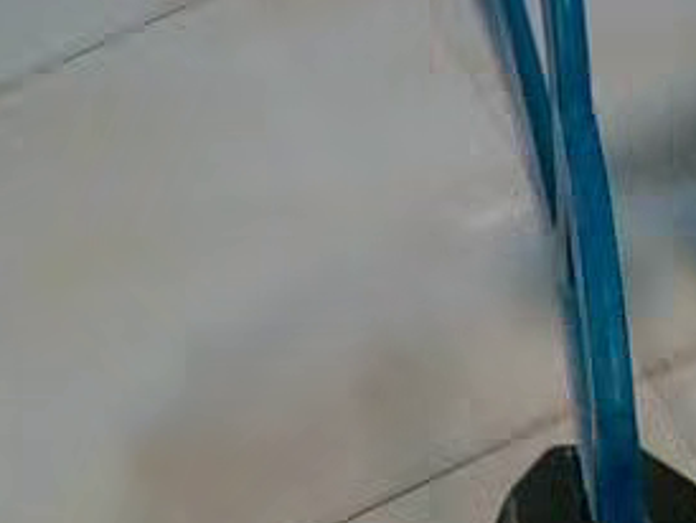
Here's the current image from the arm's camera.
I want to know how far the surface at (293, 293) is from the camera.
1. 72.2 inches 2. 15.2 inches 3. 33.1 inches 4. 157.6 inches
3.
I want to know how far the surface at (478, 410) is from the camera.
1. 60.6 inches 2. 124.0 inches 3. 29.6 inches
3.
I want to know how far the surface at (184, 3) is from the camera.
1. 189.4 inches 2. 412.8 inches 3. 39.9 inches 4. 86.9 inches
3.
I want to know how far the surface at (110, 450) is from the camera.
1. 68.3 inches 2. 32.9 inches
2.
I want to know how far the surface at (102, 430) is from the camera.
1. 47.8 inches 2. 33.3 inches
2.
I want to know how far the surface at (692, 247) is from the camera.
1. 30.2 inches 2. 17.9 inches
1.
